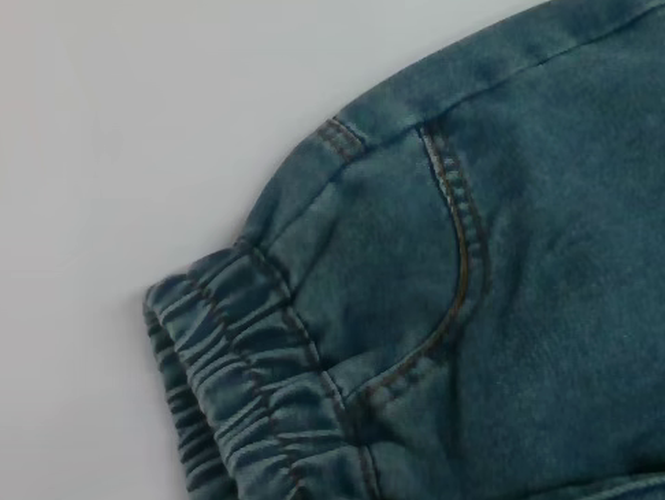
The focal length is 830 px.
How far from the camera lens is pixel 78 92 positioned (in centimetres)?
33.3

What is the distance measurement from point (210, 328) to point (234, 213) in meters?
0.050

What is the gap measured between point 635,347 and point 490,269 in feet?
0.174

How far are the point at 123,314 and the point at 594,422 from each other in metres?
0.164

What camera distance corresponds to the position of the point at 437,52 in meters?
0.325

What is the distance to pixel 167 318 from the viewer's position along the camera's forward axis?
11.18 inches

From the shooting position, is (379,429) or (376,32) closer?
(379,429)

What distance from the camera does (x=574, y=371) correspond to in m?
0.275

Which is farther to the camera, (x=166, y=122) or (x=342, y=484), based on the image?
(x=166, y=122)

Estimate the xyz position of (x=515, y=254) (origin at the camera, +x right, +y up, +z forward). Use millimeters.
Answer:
(63, -1, 292)

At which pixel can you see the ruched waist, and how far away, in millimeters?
(251, 430), 264 millimeters

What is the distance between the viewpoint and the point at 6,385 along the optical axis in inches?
11.30

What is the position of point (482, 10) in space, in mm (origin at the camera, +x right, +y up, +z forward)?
(61, 98, 347)

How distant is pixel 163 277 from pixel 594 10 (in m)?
0.199

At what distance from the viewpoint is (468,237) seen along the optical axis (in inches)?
11.59

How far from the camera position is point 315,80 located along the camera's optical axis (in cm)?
33.4

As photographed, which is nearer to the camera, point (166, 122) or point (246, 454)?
point (246, 454)

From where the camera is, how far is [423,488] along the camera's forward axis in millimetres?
258
